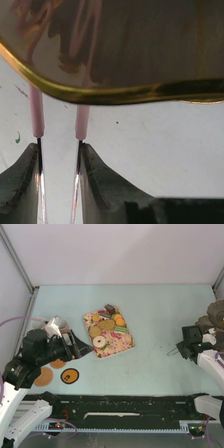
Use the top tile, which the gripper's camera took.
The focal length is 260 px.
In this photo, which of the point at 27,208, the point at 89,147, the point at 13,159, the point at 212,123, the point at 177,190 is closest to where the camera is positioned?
the point at 27,208

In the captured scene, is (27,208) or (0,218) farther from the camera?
(27,208)

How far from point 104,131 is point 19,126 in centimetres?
8.1

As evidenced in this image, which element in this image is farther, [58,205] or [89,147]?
[58,205]

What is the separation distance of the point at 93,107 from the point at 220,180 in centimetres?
10.5

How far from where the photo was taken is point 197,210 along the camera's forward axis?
0.114 ft

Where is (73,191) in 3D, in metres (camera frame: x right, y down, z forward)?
(-0.036, 0.074, 0.240)

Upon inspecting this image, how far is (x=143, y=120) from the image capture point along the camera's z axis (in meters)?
0.20

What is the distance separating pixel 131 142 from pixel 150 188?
41 millimetres

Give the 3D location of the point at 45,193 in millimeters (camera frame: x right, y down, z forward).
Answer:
(-66, 81, 249)

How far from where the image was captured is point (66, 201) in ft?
0.81

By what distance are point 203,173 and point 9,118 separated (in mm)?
167

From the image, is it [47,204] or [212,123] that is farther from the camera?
[47,204]

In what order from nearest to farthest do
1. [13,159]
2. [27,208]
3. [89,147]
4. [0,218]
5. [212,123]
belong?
[0,218] → [27,208] → [89,147] → [212,123] → [13,159]

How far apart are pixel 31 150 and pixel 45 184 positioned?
133 millimetres

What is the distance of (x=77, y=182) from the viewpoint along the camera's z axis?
23.6cm

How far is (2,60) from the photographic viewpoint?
21.7 cm

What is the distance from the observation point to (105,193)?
80 millimetres

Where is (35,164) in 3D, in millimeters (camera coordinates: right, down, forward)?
(-33, 23, 109)

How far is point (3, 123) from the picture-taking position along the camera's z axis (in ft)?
0.78

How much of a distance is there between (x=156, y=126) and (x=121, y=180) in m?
0.11

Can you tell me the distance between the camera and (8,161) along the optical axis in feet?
0.82

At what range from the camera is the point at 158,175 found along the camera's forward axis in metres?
0.21
